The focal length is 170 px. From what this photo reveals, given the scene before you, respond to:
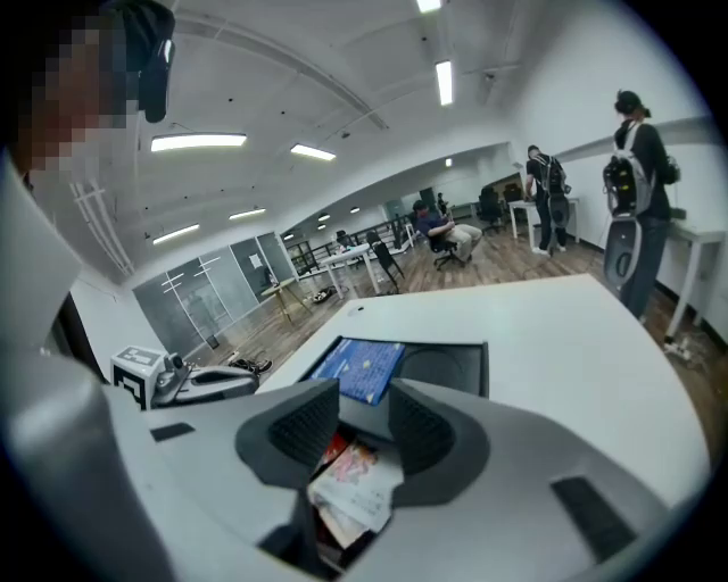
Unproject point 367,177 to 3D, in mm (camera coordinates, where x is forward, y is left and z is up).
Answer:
(3835, -56, 2946)

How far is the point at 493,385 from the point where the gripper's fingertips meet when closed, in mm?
221

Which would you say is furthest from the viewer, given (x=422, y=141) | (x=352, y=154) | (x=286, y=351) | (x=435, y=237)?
(x=352, y=154)

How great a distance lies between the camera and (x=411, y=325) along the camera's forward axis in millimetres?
402

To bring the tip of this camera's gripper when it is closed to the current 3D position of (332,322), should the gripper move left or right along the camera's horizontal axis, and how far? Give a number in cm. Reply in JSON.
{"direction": "left", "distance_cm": 10.6}

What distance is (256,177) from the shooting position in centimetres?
337.7

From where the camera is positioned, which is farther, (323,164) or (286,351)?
(323,164)

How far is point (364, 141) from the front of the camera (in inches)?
129.73

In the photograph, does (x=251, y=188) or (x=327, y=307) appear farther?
(x=251, y=188)

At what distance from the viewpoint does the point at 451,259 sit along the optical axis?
114.89 inches

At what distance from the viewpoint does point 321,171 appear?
3943 millimetres

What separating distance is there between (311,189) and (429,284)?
13.962 feet

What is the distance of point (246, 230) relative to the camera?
4.784 metres

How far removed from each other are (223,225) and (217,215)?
0.363 meters

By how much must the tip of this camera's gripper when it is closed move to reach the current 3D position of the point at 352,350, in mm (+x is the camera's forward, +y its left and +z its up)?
(151, 14, -34)

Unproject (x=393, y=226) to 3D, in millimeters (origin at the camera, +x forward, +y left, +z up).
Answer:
(4688, -780, 1946)

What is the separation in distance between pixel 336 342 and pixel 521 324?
35.2 centimetres

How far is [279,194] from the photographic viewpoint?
4.608 meters

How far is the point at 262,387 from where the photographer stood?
1.190 feet

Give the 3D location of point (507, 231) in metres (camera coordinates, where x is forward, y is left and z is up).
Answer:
(3.222, -3.340, 1.492)

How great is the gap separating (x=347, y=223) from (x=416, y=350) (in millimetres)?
5528

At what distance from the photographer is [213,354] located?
107.76 inches

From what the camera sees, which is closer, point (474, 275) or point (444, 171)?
point (474, 275)

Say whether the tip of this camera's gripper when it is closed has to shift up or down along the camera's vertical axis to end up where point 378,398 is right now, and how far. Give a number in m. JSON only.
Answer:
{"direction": "down", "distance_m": 0.063}

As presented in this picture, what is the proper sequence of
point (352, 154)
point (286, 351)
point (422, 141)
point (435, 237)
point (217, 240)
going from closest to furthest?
point (286, 351), point (435, 237), point (422, 141), point (352, 154), point (217, 240)

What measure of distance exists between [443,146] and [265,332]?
5.347 metres

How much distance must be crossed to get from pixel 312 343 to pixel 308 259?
17.810 feet
